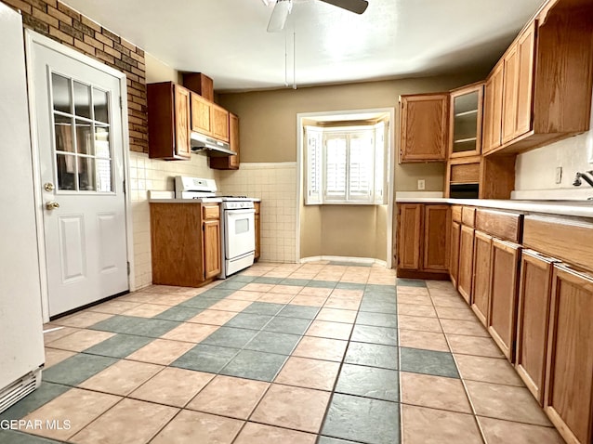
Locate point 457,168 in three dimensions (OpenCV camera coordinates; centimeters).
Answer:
(190, -63, 377)

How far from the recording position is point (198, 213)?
3311mm

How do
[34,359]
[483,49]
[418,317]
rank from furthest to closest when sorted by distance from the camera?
[483,49], [418,317], [34,359]

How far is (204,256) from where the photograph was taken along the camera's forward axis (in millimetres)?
3365

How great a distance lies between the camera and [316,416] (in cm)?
136

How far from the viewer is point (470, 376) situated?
1663mm

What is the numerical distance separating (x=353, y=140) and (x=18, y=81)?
4002 millimetres

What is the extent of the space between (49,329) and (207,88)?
3130 millimetres

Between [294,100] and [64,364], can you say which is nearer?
[64,364]

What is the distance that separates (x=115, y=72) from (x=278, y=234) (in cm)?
275

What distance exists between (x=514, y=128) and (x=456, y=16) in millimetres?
1080

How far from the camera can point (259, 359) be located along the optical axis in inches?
73.1

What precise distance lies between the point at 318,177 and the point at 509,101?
2669 mm

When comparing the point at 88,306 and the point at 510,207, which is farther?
the point at 88,306

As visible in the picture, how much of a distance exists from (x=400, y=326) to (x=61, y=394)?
6.68ft

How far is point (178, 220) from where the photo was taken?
11.1ft

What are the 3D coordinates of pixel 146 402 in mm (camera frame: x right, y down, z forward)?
(-680, 819, 1455)

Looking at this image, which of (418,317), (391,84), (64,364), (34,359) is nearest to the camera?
(34,359)

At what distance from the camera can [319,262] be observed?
15.9 feet

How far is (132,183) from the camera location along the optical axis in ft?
10.6

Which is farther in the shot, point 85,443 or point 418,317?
point 418,317

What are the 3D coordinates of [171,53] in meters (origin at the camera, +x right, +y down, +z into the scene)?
(-1.33, -1.80, 3.42)

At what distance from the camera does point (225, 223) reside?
12.1 ft
